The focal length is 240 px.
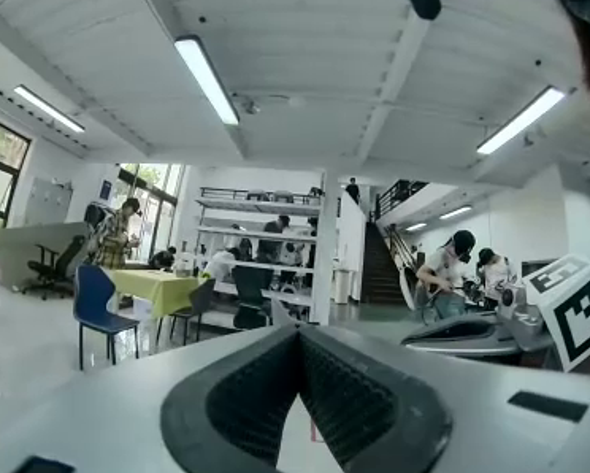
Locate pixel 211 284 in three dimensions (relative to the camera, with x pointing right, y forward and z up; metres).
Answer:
(-0.916, 2.561, -0.545)

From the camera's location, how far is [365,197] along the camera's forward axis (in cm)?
583.1

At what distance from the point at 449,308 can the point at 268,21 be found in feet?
8.98

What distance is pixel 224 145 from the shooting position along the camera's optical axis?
12.163 feet

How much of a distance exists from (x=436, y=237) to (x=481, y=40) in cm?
520.5

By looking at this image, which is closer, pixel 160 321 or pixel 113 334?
pixel 113 334

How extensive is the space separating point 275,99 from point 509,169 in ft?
13.31

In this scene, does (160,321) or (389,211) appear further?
(389,211)

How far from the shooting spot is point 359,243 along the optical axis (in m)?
5.37

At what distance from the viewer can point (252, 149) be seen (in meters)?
3.83

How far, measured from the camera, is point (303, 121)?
9.506 ft

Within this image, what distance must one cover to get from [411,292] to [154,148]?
4644 mm

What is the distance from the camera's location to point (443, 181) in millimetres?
3640

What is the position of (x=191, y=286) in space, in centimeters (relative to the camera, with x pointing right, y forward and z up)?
(-121.1, 267.0, -60.1)

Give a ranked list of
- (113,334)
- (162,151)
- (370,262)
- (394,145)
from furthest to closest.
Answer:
(370,262) → (162,151) → (394,145) → (113,334)

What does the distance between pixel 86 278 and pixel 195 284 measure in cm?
132.3

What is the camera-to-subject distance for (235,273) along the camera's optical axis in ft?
7.98

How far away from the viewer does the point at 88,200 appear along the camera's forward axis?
13.588 ft

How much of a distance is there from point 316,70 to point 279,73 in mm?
373

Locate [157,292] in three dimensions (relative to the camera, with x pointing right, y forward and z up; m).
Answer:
(-1.299, 2.091, -0.557)

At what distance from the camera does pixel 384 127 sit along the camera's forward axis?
2.85 meters

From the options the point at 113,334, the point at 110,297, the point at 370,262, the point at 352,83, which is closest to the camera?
the point at 113,334

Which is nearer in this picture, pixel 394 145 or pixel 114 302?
pixel 114 302
